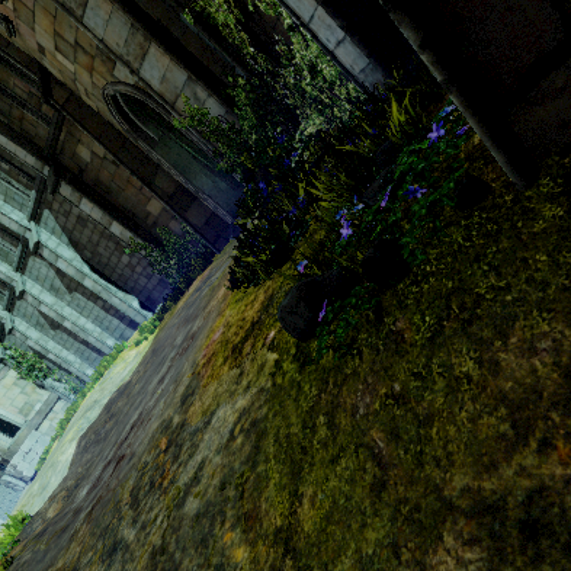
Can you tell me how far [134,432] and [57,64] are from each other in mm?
8540

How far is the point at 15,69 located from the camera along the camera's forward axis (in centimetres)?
1403

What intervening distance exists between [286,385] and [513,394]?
4.47 ft

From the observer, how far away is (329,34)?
5.36 meters

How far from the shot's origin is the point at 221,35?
8244 millimetres

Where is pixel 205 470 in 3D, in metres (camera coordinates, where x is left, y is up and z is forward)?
(0.50, -1.17, 2.87)

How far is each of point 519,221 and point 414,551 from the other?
1263 mm

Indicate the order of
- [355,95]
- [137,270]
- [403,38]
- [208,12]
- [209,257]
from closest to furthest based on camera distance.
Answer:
[403,38] → [355,95] → [208,12] → [209,257] → [137,270]

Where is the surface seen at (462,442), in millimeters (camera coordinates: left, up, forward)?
(-589, -524, 1475)

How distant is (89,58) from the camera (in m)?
9.80

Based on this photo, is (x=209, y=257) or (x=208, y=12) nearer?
(x=208, y=12)

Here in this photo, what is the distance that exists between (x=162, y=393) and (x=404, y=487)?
511 centimetres

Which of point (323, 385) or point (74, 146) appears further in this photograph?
point (74, 146)

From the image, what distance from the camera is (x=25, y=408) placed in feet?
83.3

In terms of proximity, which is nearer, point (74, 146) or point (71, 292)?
point (74, 146)

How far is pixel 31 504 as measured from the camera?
10650 mm

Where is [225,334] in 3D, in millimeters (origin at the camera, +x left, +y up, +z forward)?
(609, -538, 4866)

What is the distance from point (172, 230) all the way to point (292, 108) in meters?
8.43

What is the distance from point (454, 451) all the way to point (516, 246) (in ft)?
2.65

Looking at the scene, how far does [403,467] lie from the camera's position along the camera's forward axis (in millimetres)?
1605

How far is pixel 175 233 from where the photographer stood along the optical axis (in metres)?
15.8

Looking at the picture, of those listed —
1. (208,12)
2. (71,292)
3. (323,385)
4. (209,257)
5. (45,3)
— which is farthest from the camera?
(71,292)

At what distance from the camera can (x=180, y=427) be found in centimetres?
406
